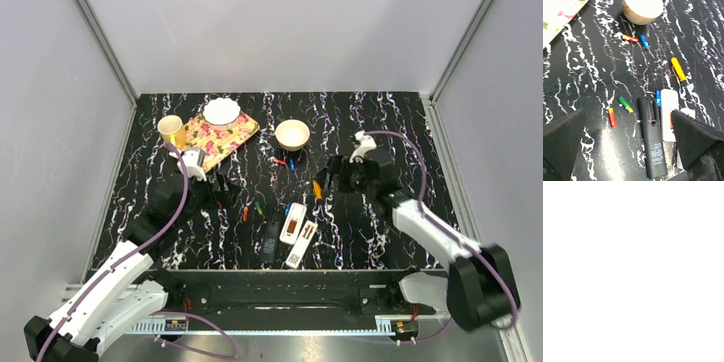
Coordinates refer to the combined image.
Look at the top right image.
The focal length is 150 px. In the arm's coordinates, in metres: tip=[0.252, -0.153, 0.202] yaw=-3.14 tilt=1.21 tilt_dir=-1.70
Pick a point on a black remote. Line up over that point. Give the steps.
Black remote: at (652, 140)
Going straight down, the gripper lands at: (598, 127)
Gap right in the image ~ 0.124 m
Gap up in the image ~ -0.026 m
Image right, in the arm's axes = (cos(yaw), sin(yaw)) = (cos(-3.14), sin(-3.14)) = (-1.000, -0.002)
Image up, in the arm's axes = (-sin(yaw), cos(yaw)) = (0.002, -1.000)
Move = gap right * image right + gap up * image up = 0.124 * (-1.000, -0.002) + (-0.026) * (0.002, -1.000) = (-0.124, 0.026) m
Target = tip + move = (0.252, -0.153) + (-0.124, 0.026) = (0.128, -0.127) m
Length of the move = sqrt((-0.124)**2 + 0.026**2) = 0.127 m
Already lined up (within 0.02 m)? 0.127 >= 0.02, so no
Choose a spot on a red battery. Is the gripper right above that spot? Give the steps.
Red battery: at (630, 38)
Going straight down, the gripper lands at: (598, 127)
Gap right in the image ~ 0.065 m
Gap up in the image ~ 0.240 m
Image right, in the arm's axes = (cos(yaw), sin(yaw)) = (cos(-3.14), sin(-3.14)) = (-1.000, -0.002)
Image up, in the arm's axes = (-sin(yaw), cos(yaw)) = (0.002, -1.000)
Move = gap right * image right + gap up * image up = 0.065 * (-1.000, -0.002) + 0.240 * (0.002, -1.000) = (-0.065, -0.240) m
Target = tip + move = (0.252, -0.153) + (-0.065, -0.240) = (0.187, -0.393) m
Length of the move = sqrt((-0.065)**2 + (-0.240)**2) = 0.249 m
Lined up (within 0.02 m)? 0.249 >= 0.02, so no
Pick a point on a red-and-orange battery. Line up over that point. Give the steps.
Red-and-orange battery: at (611, 117)
Going straight down, the gripper lands at: (598, 127)
Gap right in the image ~ 0.027 m
Gap up in the image ~ 0.023 m
Image right, in the arm's axes = (cos(yaw), sin(yaw)) = (cos(-3.14), sin(-3.14)) = (-1.000, -0.002)
Image up, in the arm's axes = (-sin(yaw), cos(yaw)) = (0.002, -1.000)
Move = gap right * image right + gap up * image up = 0.027 * (-1.000, -0.002) + 0.023 * (0.002, -1.000) = (-0.027, -0.023) m
Target = tip + move = (0.252, -0.153) + (-0.027, -0.023) = (0.225, -0.176) m
Length of the move = sqrt((-0.027)**2 + (-0.023)**2) = 0.035 m
Already lined up (within 0.02 m)? 0.035 >= 0.02, so no
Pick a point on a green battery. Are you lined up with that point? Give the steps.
Green battery: at (626, 105)
Going straight down, the gripper lands at: (598, 127)
Gap right in the image ~ 0.059 m
Gap up in the image ~ 0.053 m
Image right, in the arm's axes = (cos(yaw), sin(yaw)) = (cos(-3.14), sin(-3.14)) = (-1.000, -0.002)
Image up, in the arm's axes = (-sin(yaw), cos(yaw)) = (0.002, -1.000)
Move = gap right * image right + gap up * image up = 0.059 * (-1.000, -0.002) + 0.053 * (0.002, -1.000) = (-0.059, -0.053) m
Target = tip + move = (0.252, -0.153) + (-0.059, -0.053) = (0.193, -0.206) m
Length of the move = sqrt((-0.059)**2 + (-0.053)**2) = 0.079 m
Lined up (within 0.02 m)? 0.079 >= 0.02, so no
